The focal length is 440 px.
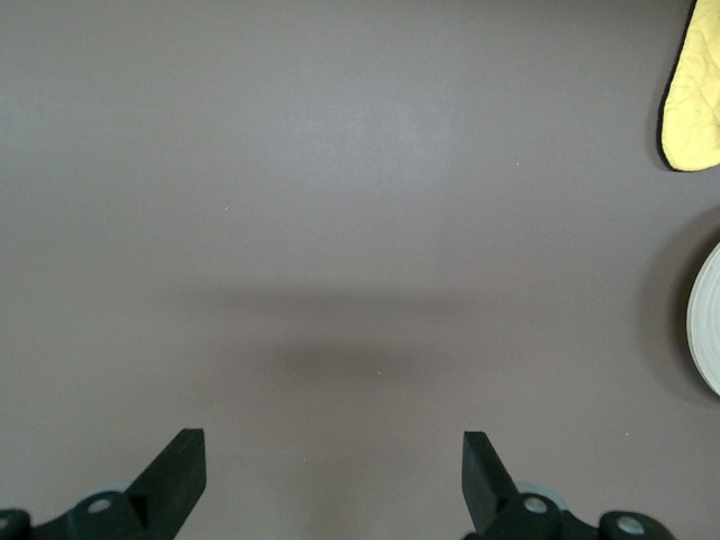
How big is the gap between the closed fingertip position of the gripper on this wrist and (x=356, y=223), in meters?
0.408

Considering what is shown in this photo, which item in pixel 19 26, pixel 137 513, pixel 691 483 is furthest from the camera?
pixel 691 483

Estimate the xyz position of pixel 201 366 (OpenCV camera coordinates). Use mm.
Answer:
(-215, 122, 579)

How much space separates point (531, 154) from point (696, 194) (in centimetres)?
22.5

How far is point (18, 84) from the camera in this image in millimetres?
517

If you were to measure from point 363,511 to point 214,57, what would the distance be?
2.073ft

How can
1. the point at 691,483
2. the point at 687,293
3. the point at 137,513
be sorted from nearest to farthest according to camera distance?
the point at 137,513, the point at 687,293, the point at 691,483

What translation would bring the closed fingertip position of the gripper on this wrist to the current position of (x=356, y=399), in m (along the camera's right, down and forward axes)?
(0.000, 0.107, 0.426)

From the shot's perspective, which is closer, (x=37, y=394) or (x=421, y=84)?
(x=421, y=84)

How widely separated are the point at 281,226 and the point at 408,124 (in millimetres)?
202

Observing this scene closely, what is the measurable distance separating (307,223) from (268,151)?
0.328ft

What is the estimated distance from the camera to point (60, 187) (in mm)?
538

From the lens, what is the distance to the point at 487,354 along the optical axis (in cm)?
58.6

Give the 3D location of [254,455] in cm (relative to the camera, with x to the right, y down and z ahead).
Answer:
(-15.1, 25.0, 60.1)

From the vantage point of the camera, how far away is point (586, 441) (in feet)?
2.005

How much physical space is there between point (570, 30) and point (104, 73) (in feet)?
1.849

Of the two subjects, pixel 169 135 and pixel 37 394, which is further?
pixel 37 394

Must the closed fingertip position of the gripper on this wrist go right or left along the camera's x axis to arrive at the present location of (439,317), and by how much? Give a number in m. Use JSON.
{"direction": "right", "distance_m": 0.110}

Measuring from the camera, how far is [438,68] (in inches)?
20.66

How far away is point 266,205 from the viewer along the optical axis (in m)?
0.546

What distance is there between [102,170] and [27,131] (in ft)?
0.321

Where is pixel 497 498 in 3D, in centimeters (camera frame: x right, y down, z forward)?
(3.5, 5.8, 11.3)

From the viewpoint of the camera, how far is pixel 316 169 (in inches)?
21.28

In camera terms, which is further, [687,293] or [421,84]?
[687,293]

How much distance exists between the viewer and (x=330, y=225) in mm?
551

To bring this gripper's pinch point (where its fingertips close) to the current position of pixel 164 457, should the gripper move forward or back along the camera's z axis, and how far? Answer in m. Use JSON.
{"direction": "back", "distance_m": 0.036}

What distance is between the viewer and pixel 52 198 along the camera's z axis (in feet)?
1.772
